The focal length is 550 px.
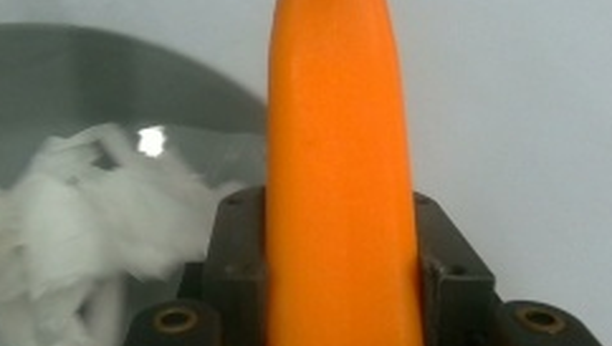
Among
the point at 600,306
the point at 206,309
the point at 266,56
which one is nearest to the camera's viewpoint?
the point at 206,309

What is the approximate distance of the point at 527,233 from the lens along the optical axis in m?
0.22

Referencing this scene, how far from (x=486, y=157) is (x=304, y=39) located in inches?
6.23

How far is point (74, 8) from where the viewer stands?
24.9cm

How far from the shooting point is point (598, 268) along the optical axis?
215 millimetres

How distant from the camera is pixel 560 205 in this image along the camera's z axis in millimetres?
228

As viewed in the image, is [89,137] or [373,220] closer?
[373,220]

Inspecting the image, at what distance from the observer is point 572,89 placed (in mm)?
262

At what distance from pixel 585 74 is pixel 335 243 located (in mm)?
232

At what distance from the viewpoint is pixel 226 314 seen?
7.7 cm

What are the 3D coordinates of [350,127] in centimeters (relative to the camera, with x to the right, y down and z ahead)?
(0.7, -0.7, 9.1)

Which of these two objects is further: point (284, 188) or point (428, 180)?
point (428, 180)

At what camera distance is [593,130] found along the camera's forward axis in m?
0.25

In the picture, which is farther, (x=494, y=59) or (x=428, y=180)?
(x=494, y=59)

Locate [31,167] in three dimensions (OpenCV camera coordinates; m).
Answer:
(-0.105, -0.002, 0.205)

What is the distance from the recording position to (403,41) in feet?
0.87

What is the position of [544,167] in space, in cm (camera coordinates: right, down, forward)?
(10.0, -0.2, 23.7)

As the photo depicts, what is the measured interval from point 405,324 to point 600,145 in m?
0.21

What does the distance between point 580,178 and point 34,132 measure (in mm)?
225

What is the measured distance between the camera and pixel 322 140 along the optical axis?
0.09m

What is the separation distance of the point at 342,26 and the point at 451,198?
13.9 centimetres

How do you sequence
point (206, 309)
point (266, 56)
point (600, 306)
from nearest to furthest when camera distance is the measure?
point (206, 309)
point (600, 306)
point (266, 56)
